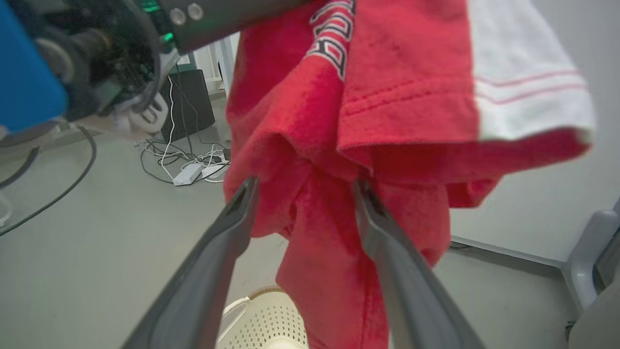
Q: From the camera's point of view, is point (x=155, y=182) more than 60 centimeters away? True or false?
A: true
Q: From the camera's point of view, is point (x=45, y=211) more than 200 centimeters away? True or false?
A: false
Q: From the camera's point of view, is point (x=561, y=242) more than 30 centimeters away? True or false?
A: true
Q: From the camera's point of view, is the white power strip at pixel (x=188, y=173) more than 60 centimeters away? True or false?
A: true
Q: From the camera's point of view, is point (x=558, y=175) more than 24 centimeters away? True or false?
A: true
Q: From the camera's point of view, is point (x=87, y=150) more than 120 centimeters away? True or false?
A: true
